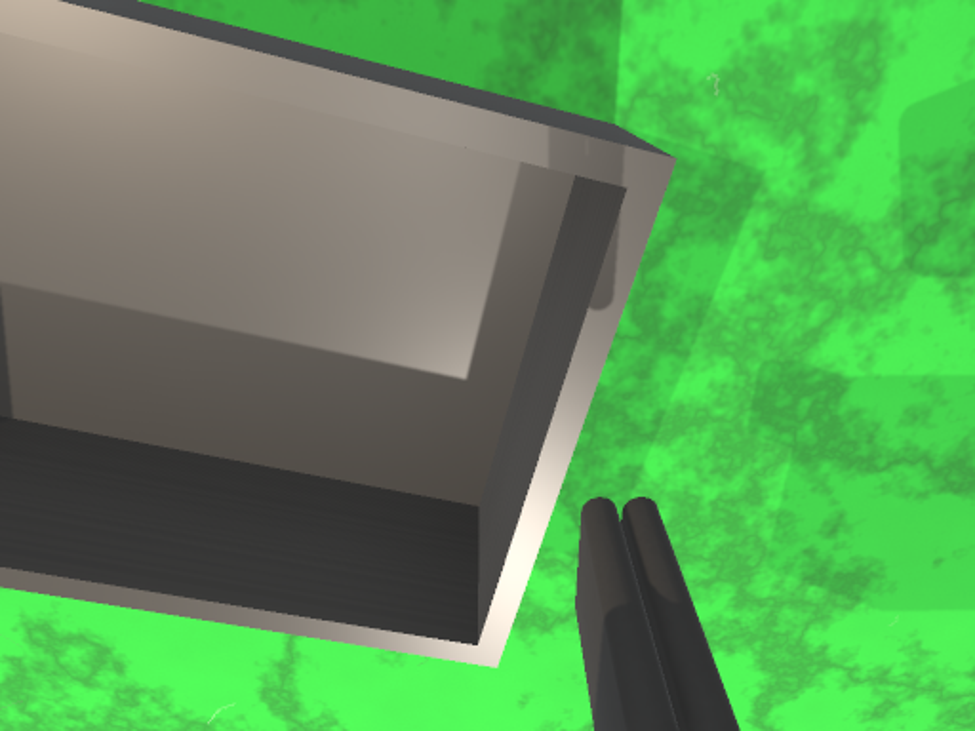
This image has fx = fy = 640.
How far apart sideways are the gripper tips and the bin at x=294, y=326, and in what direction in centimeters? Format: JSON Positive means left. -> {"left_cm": 7.0}
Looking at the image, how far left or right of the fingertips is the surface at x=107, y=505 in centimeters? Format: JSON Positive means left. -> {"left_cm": 11.4}
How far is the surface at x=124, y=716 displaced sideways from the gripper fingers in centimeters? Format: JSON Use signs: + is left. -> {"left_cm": 15.5}
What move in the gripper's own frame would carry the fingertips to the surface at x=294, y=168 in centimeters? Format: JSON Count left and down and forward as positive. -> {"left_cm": 6.4, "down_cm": -4.1, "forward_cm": 8.6}
